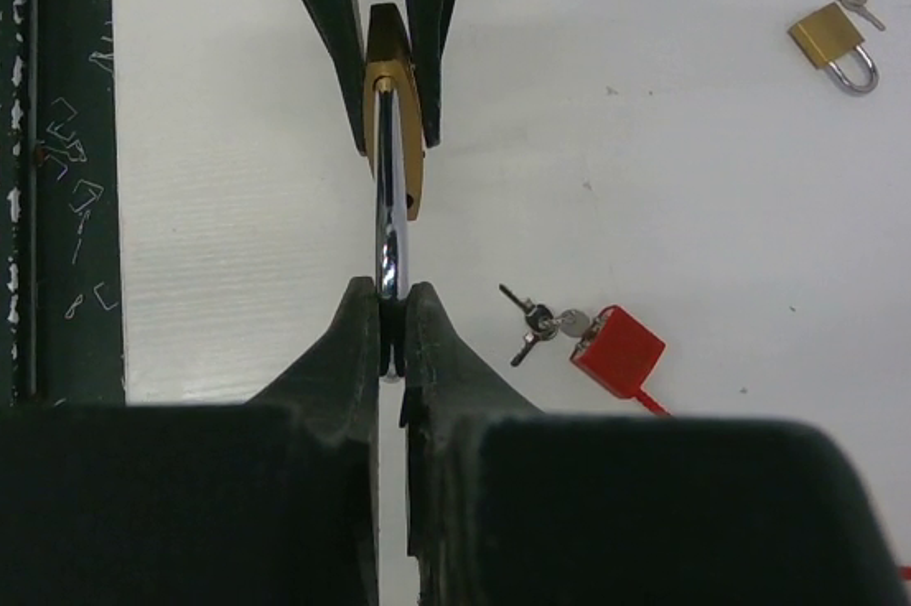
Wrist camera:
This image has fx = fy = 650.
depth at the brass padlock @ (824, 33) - 39.1 centimetres
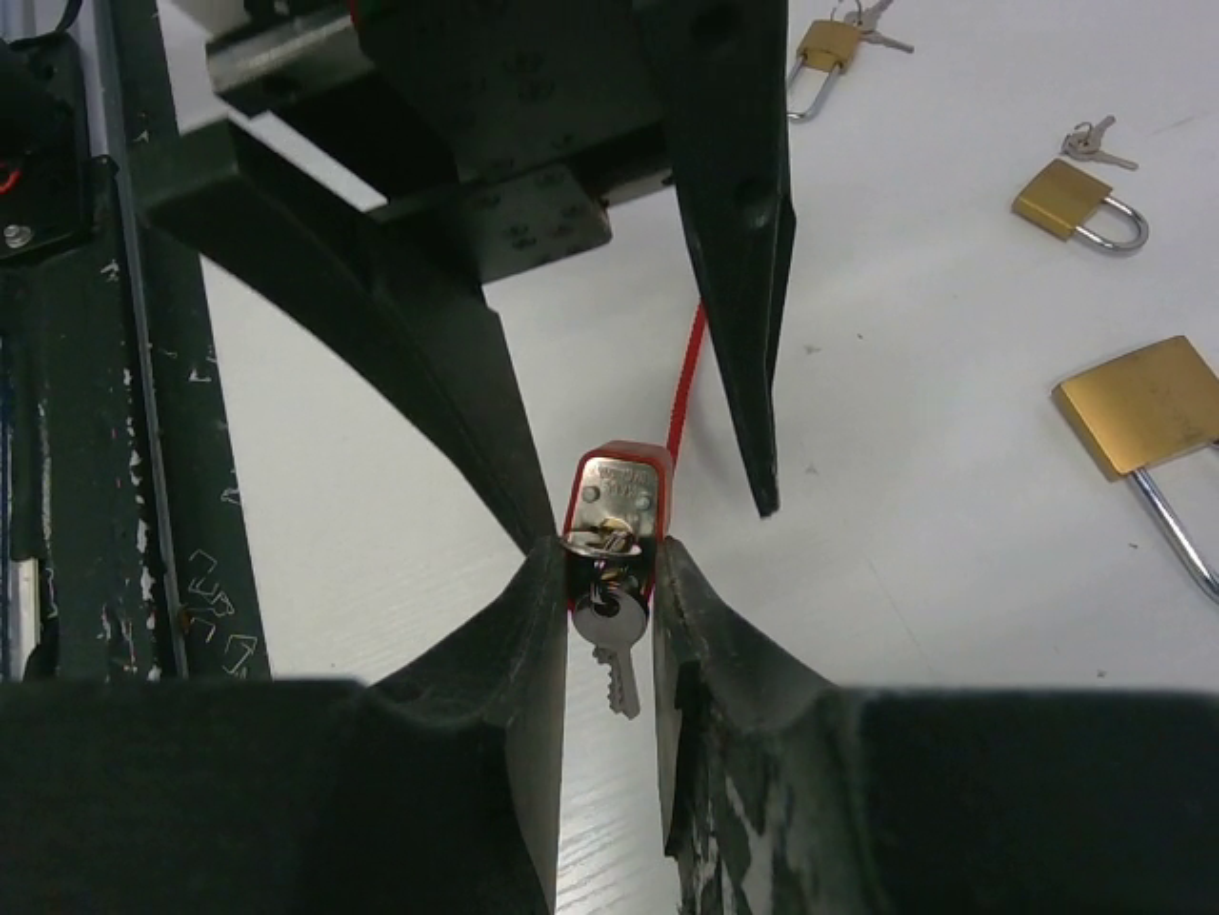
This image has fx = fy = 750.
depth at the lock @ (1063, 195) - 35.6 centimetres
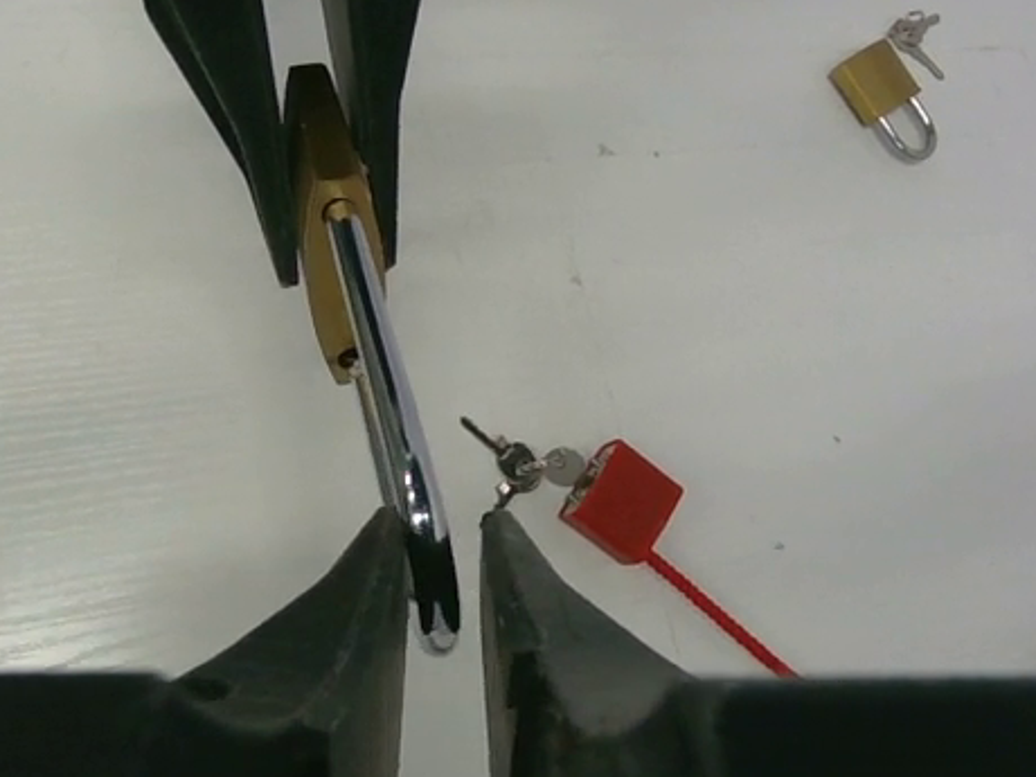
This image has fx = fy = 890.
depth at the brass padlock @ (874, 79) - 40.7 centimetres
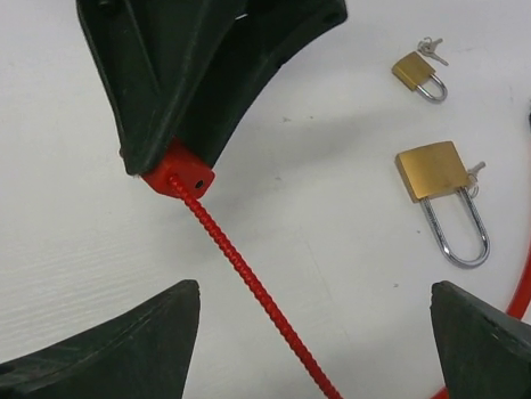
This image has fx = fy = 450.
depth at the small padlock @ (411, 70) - 44.4 centimetres
